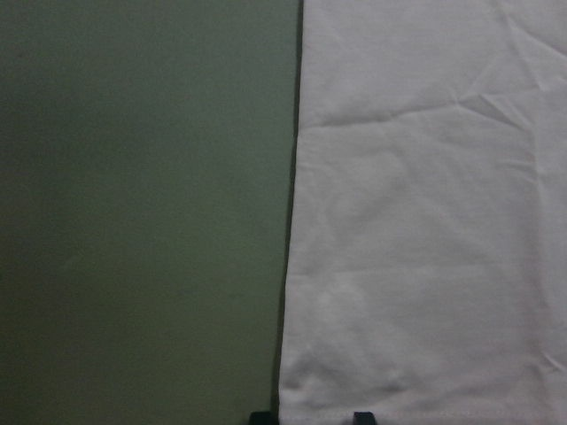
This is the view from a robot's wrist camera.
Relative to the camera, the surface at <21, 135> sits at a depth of six inches.
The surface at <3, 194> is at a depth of six inches.
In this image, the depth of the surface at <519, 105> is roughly seven inches.
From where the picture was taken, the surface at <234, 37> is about seven inches away.
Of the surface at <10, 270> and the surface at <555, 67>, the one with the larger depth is the surface at <555, 67>.
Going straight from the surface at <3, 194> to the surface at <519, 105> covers nine inches.
